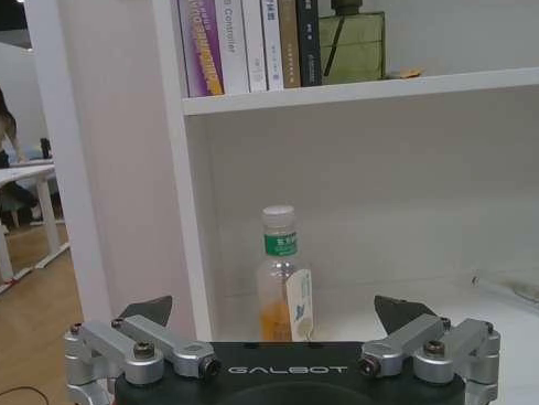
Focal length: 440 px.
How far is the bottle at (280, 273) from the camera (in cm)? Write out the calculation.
Actual span: about 6.4 cm
Opposite edges: (257, 273), (308, 273)
Apparent span = 308 - 257 = 51 px
Distance from the camera = focal length * actual span / apparent span = 440 * 6.4 / 51 = 55.2 cm
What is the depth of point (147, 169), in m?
0.732
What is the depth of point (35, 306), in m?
2.622
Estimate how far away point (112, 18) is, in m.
0.676
